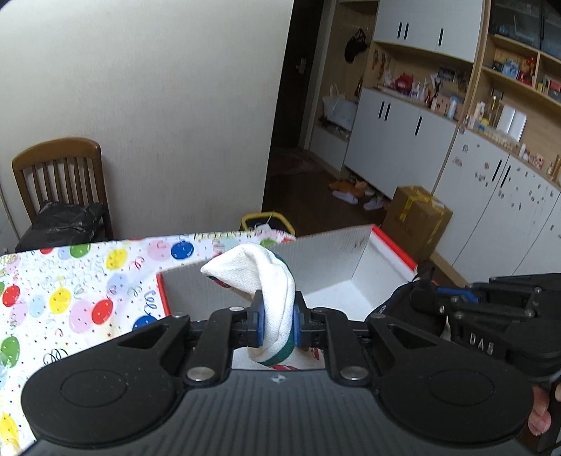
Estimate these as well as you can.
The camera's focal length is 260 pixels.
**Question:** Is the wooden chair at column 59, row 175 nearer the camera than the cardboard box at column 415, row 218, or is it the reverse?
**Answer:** the wooden chair

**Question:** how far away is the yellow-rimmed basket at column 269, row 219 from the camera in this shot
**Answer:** about 53.7 inches

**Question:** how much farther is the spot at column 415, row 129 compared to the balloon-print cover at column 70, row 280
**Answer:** about 53.0 inches

